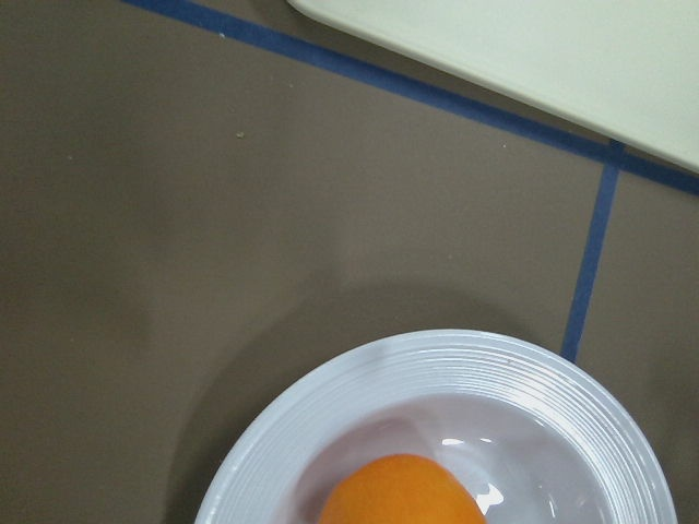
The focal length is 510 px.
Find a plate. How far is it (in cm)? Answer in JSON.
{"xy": [544, 448], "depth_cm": 24.0}
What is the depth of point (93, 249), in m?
0.224
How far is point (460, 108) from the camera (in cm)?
25.6
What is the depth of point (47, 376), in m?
0.221
